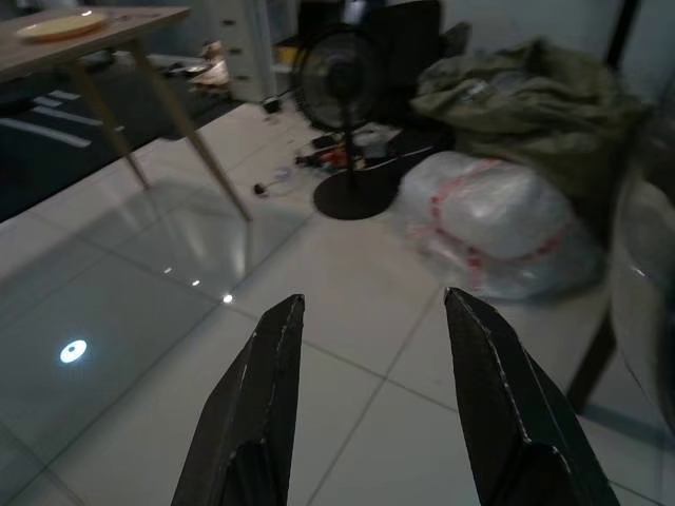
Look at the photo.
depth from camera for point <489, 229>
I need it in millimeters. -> The z-distance from the camera to point <489, 229> is 1051 millimeters.
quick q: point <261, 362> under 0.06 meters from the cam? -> No
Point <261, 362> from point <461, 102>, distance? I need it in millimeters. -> Point <261, 362> and point <461, 102> sit about 1275 millimeters from each other.
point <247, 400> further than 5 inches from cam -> No
